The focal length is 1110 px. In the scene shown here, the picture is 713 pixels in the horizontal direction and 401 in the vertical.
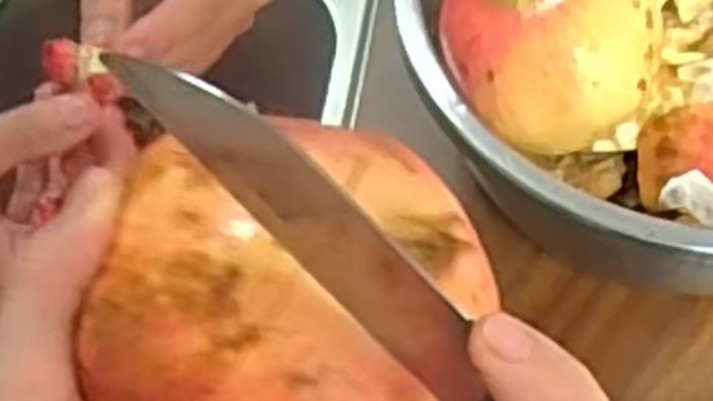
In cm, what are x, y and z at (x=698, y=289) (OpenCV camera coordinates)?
(16.4, 4.2, 51.9)

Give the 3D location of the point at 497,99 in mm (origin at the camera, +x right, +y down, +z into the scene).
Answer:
(55, -39, 433)

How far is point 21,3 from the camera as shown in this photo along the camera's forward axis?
501 mm

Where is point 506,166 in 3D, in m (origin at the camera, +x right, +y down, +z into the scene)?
(0.058, -0.013, 0.429)

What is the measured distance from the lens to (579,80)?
41.8cm

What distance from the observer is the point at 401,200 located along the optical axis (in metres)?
0.25

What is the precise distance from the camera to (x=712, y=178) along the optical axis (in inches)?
18.14

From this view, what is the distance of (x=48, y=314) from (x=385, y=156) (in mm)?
84

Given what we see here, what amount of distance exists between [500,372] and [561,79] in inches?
9.34

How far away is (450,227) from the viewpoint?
0.25m

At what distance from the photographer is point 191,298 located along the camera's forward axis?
0.23 meters

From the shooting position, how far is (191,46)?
421 mm

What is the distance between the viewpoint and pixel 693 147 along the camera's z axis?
1.507ft

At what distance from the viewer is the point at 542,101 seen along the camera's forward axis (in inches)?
16.81
